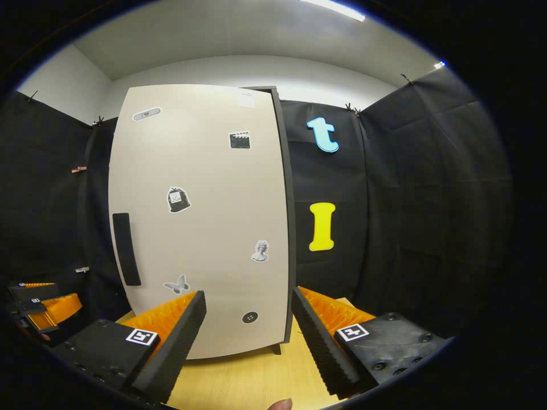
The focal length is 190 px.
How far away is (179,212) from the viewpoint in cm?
25.3

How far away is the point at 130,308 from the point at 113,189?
101.6cm

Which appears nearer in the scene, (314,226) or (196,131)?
(196,131)

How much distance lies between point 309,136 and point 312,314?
96.9 centimetres

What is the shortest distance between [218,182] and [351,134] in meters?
0.992

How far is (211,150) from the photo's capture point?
28.2cm

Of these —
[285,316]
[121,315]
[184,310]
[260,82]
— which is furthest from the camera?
[260,82]

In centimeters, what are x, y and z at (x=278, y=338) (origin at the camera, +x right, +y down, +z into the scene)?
(3.1, 35.6, 32.6)

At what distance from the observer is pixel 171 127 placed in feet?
0.813

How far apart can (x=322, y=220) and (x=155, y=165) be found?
0.821 meters

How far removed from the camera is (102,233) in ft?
2.076

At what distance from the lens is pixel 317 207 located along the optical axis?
91.1 cm

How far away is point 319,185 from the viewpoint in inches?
35.97

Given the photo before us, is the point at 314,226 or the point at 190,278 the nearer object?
the point at 190,278

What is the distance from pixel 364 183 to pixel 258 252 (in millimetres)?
880

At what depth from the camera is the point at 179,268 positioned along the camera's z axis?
9.68 inches

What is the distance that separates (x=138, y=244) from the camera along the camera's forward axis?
21.6cm

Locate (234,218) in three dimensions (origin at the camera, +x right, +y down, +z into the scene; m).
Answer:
(-0.064, 0.025, 0.295)

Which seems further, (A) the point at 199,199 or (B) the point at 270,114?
(B) the point at 270,114

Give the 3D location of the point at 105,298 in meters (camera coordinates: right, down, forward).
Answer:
(-0.931, 0.622, 0.578)

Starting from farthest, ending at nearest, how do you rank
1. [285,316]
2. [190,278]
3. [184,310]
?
[285,316] > [190,278] > [184,310]

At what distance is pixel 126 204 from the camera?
0.209 meters

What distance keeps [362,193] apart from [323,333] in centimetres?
101.1
